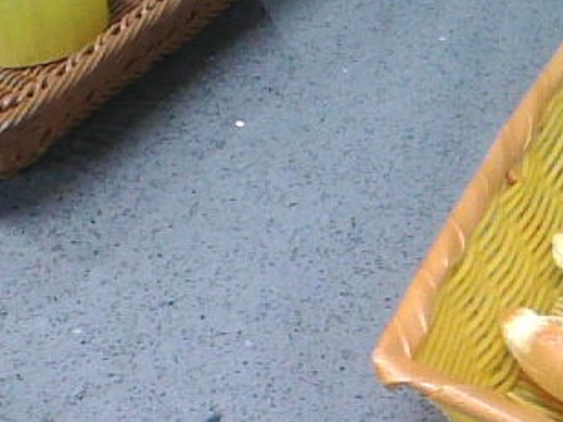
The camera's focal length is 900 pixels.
I need to know which is nearer the camera, pixel (x=432, y=95) or pixel (x=417, y=253).
=> pixel (x=417, y=253)
How far does pixel (x=143, y=79) lie from the point of view of this shot in metres? No need to be exact. Digits only.
=> 0.57
So is pixel (x=313, y=33) further from the camera than 1 metre, would you say? True or false?
=> False.
depth of pixel (x=95, y=19)
Measure in metres. No need to be exact. Digits only.
=> 0.56
Of the two, pixel (x=368, y=35) and pixel (x=141, y=293), which is closest to the camera?
=> pixel (x=141, y=293)
In the actual world, pixel (x=143, y=79) is how far from pixel (x=95, y=19) in metres? No need to be exact. Digits only.
=> 0.05
Judging from the image, how far is pixel (x=368, y=35) from pixel (x=141, y=293) in metres? No need to be exact. Digits only.
=> 0.27
